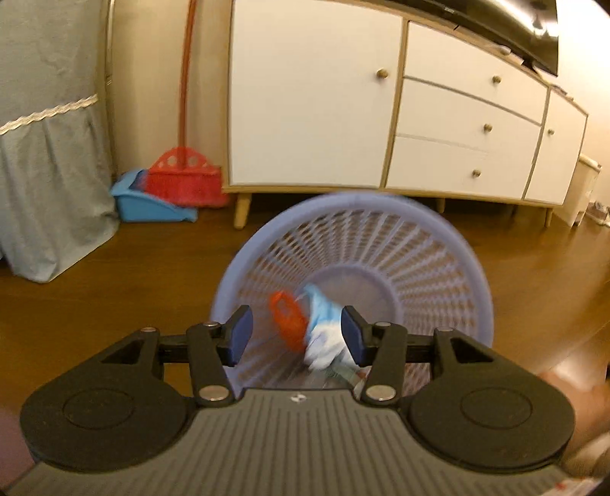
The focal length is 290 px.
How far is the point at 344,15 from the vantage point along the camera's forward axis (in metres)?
0.44

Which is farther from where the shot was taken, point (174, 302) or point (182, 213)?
point (182, 213)

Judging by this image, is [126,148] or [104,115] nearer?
[104,115]

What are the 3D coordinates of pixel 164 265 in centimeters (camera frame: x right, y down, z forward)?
(-28.7, 5.5, 56.0)

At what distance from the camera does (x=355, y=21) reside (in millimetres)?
451

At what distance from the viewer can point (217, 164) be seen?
0.78m

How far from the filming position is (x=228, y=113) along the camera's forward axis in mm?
534

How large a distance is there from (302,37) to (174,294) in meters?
0.56

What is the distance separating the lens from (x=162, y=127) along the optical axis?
0.73 m

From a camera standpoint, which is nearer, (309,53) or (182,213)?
(309,53)

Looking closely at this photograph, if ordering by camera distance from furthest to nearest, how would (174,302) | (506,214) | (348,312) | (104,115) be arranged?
1. (506,214)
2. (104,115)
3. (174,302)
4. (348,312)

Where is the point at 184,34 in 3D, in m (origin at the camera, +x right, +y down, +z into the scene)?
(-0.318, -0.573, 0.592)

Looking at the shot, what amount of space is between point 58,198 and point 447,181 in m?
0.97

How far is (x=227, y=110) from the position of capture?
53.0cm

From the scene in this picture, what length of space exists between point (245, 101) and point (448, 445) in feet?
1.96

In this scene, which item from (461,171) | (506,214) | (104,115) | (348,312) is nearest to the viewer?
(348,312)

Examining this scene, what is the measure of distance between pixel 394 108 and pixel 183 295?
0.59 metres

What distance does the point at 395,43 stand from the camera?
0.48 meters

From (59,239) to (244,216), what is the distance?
0.47m

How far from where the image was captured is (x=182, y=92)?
65.9 cm

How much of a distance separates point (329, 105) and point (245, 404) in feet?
1.96

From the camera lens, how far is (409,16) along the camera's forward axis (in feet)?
1.48

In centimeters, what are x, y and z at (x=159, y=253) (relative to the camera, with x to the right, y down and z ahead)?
(-32.1, 3.1, 59.9)
